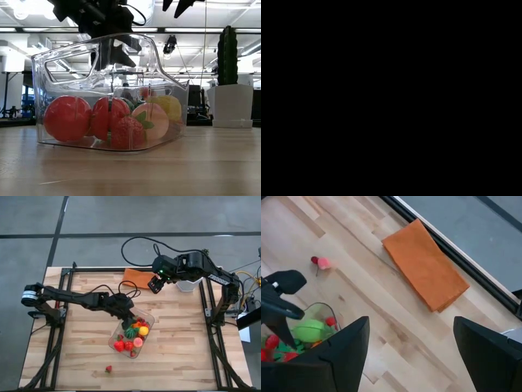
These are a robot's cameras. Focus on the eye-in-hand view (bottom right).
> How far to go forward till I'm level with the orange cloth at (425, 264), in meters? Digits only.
0.367
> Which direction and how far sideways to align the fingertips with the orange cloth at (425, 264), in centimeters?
5.3 to the right
